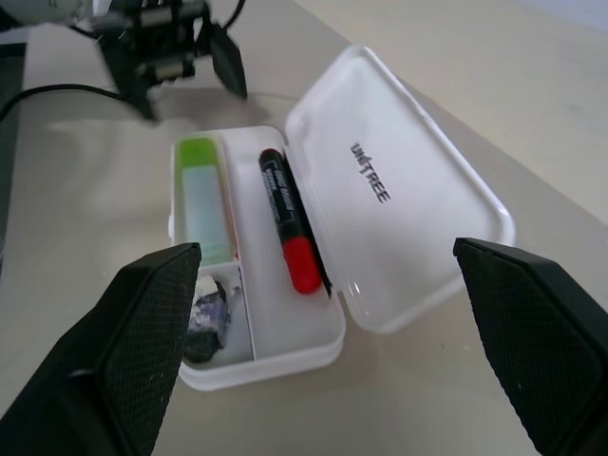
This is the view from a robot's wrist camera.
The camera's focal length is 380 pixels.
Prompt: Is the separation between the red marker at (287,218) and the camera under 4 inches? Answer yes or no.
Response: No.

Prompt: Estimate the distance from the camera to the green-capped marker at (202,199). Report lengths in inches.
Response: Approximately 10.1 inches.

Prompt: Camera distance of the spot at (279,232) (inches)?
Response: Approximately 9.4 inches.

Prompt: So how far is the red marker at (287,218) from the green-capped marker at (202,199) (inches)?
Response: Approximately 2.5 inches.

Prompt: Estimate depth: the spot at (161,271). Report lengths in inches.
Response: Approximately 2.9 inches.

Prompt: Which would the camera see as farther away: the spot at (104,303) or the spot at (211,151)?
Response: The spot at (211,151).

